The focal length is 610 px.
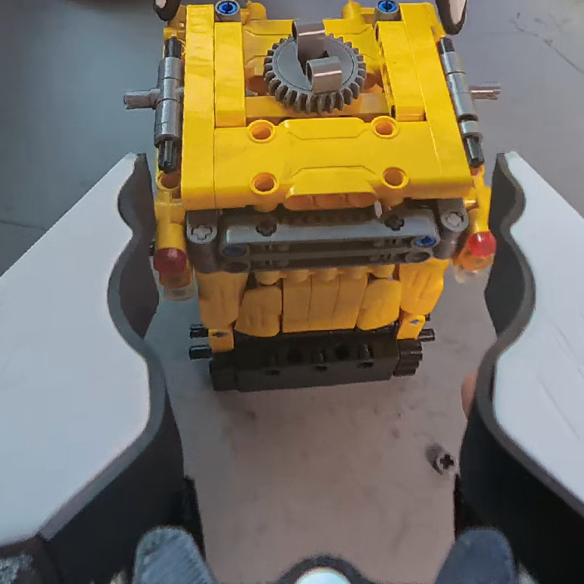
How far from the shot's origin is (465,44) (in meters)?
0.31

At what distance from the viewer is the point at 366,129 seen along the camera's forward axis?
147 millimetres

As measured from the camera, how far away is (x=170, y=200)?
15.0 centimetres

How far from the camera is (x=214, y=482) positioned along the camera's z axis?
0.22 m

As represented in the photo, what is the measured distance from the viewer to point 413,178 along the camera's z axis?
5.52 inches

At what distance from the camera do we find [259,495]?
0.711 ft

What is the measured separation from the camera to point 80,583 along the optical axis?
0.07 metres

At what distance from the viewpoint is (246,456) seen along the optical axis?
22.2 cm

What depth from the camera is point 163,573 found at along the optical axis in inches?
2.43
